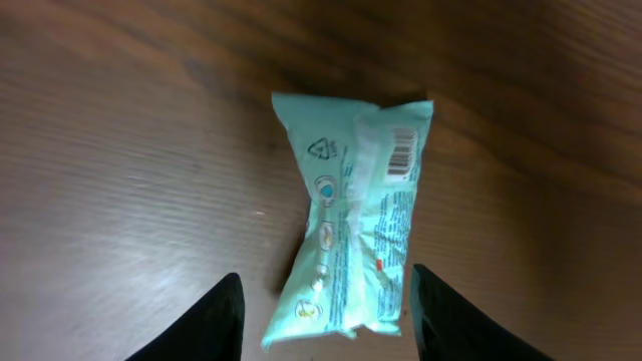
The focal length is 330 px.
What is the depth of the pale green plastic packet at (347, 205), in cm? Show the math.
Real size ≈ 10.7 cm
Edges: (342, 333), (353, 100)
Size in pixels = √((353 − 342)² + (333 − 100)²) = 233 px
Distance from the camera = focal length × real size ÷ size in pixels = 330 × 10.7 ÷ 233 = 15.2 cm
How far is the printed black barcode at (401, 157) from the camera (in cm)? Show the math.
Real size ≈ 2.3 cm
Edges: (399, 178), (405, 128)
Size in pixels = √((405 − 399)² + (178 − 128)²) = 50 px
Distance from the camera = focal length × real size ÷ size in pixels = 330 × 2.3 ÷ 50 = 15.2 cm
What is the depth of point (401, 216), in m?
0.15
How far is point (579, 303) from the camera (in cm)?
23.7
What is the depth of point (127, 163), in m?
0.15
